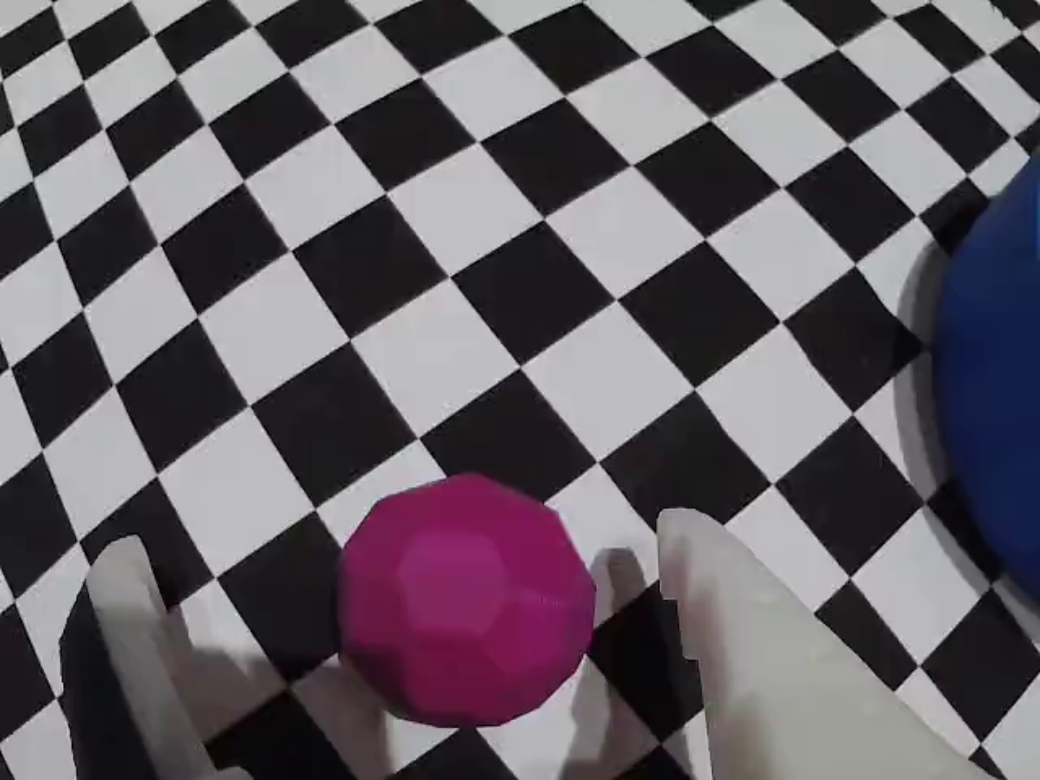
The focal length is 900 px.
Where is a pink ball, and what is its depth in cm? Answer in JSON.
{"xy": [467, 592], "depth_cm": 10.0}
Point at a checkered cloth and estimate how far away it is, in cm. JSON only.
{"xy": [602, 255], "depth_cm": 15.3}
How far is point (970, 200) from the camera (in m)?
0.17
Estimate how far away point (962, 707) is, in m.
0.13
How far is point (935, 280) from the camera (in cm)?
15.8
